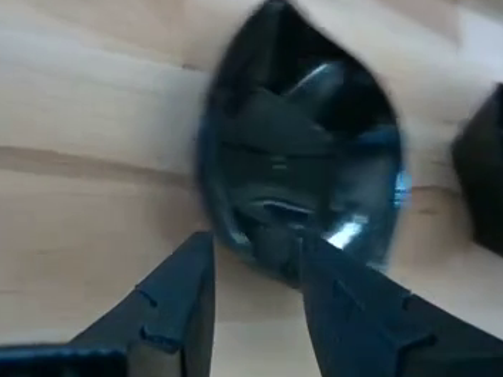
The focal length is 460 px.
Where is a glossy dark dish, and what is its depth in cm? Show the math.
Pixel: (298, 161)
Opposite edges: (213, 82), (390, 239)
Apparent span = sqrt((390 - 213)**2 + (239 - 82)**2) = 237 px
Physical span ~ 8.2 cm
Depth = focal length * physical span / apparent span = 460 * 8.2 / 237 = 15.9 cm
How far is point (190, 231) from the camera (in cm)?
15.6
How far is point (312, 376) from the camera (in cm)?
16.8
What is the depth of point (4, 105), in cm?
13.6
